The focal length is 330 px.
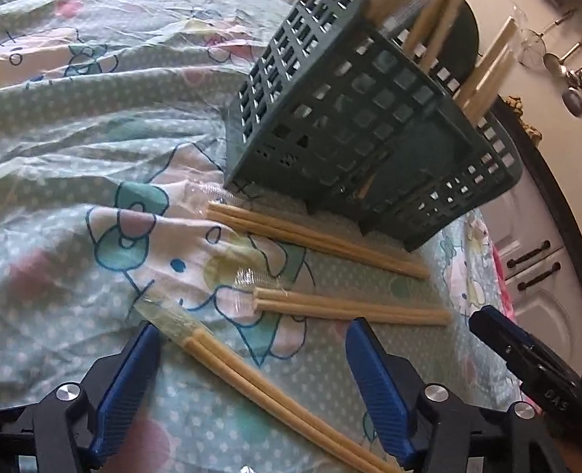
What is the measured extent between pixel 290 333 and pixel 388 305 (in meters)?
0.089

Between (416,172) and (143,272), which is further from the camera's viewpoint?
(416,172)

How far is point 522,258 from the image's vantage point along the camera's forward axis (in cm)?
65.7

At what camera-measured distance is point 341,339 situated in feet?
0.550

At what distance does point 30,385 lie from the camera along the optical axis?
7.1cm

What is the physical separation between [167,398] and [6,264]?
2.90 inches

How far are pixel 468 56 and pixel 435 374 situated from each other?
0.230 m

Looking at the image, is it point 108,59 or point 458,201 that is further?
point 458,201

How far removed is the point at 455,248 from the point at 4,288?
38.9cm

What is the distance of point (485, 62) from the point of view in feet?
0.634

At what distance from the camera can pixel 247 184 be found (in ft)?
0.591

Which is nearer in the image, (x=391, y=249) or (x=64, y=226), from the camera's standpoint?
(x=64, y=226)

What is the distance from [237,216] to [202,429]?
99 millimetres

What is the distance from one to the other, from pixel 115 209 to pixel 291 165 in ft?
0.307

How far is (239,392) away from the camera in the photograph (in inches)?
4.66

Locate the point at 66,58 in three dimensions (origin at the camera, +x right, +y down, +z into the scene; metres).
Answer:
(-0.124, -0.105, 0.137)

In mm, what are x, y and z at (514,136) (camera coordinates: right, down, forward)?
(529, -231, 618)

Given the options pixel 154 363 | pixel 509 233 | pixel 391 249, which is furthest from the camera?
pixel 509 233

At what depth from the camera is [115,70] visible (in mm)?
157

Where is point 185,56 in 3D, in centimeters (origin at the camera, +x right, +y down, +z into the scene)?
(-7.1, -12.9, 20.1)

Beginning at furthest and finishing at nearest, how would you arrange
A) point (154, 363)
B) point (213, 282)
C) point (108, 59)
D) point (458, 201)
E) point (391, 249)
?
point (391, 249), point (458, 201), point (108, 59), point (213, 282), point (154, 363)

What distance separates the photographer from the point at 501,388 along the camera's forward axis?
0.283 m

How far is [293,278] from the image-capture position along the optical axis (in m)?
0.166
